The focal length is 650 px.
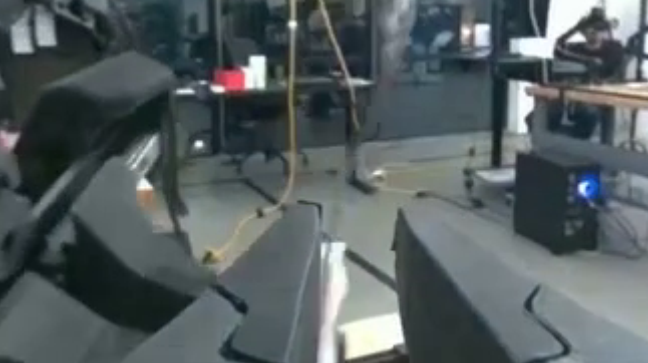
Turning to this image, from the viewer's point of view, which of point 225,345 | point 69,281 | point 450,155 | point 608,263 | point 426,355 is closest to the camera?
point 225,345

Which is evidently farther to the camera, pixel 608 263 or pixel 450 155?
pixel 450 155

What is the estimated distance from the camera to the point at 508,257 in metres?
3.395

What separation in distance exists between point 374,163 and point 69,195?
15.876ft

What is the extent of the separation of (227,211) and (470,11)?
2.350 meters

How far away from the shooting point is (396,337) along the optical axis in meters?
0.811

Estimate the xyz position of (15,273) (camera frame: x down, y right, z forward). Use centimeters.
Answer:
(2.3, -7.6, 16.1)

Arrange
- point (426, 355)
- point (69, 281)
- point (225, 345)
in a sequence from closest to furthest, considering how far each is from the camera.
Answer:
point (225, 345), point (426, 355), point (69, 281)

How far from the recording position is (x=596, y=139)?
3.577 m

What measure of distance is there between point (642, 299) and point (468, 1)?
268.7cm

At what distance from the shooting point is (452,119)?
495.7 cm

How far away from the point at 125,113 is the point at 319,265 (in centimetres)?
13.2

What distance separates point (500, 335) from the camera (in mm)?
67

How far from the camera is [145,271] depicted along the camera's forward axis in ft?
0.541

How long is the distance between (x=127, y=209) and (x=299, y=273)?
0.110 m

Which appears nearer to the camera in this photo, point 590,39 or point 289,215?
point 289,215

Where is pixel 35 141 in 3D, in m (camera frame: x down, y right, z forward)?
(-0.012, -0.088, 0.195)

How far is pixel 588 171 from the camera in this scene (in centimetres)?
341.9

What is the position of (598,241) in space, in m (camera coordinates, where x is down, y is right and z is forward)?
(0.316, 1.467, 3.533)

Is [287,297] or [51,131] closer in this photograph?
[287,297]

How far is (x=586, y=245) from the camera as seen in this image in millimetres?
3506

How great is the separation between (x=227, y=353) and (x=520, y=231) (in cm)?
384.3

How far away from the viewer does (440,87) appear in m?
4.892
